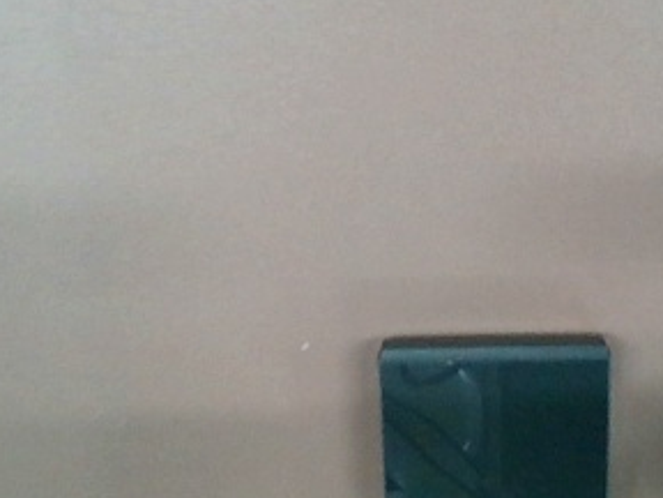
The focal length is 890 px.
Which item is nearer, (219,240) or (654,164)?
(654,164)

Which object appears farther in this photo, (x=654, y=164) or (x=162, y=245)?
(x=162, y=245)

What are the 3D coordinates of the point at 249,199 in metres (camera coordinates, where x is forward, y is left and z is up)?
(0.288, 0.025, 0.016)

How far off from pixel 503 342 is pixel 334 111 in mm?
90

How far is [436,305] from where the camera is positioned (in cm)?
28.7

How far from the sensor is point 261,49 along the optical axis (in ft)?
0.91

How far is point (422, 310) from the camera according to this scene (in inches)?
11.34

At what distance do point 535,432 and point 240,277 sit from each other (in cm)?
10.7

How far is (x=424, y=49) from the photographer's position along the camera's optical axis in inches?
10.64

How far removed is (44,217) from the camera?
0.30 m

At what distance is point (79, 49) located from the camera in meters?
0.28

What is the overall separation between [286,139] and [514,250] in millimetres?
80

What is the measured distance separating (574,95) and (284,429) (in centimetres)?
14.5

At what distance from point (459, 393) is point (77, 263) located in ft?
0.43

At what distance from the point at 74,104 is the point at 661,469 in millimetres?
224

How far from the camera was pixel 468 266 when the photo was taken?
28.3 cm

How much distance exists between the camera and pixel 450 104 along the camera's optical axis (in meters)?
0.27

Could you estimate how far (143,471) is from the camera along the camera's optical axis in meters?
0.31

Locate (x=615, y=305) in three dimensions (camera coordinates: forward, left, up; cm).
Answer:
(27.9, -9.2, -1.8)

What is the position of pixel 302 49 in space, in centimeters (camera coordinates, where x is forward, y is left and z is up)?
(27.5, 0.8, 6.1)
